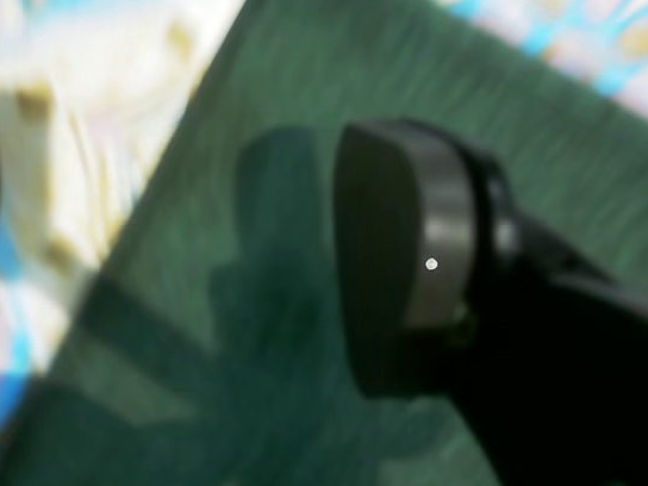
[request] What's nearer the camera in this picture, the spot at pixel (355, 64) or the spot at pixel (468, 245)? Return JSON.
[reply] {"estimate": "spot at pixel (468, 245)"}
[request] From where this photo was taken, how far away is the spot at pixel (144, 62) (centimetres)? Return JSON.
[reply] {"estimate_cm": 13.1}
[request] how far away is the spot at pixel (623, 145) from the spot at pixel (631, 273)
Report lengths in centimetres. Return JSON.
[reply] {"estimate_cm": 3.0}
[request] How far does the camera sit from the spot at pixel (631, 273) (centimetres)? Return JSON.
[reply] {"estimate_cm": 17.3}
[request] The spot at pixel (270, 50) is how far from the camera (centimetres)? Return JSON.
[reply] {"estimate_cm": 14.0}
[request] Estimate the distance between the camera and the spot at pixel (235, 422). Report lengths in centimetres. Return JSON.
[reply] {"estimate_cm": 14.1}
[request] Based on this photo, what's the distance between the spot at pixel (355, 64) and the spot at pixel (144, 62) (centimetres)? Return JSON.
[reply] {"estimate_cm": 4.7}
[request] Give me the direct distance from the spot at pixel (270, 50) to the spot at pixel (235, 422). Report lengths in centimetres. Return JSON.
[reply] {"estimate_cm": 8.1}
